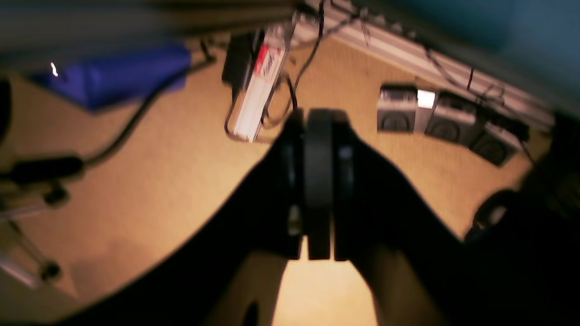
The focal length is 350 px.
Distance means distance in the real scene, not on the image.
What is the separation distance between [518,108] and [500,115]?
0.123ft

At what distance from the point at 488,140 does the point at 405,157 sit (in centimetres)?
19.3

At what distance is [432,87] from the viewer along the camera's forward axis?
748 mm

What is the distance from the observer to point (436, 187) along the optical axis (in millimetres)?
857

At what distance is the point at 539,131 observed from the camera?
72.5cm

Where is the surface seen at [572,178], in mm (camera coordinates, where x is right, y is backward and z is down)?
(625, -707, 34)

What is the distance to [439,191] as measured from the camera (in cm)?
86.0

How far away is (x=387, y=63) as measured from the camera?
2.463ft

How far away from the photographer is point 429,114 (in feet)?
2.549

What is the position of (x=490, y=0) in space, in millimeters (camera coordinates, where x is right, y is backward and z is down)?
(80, -129, -65)

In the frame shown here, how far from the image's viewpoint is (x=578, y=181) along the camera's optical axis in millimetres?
691

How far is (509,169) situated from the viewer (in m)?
0.782

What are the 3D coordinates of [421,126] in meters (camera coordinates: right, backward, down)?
(0.312, -0.795, -0.087)

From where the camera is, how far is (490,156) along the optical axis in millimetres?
778
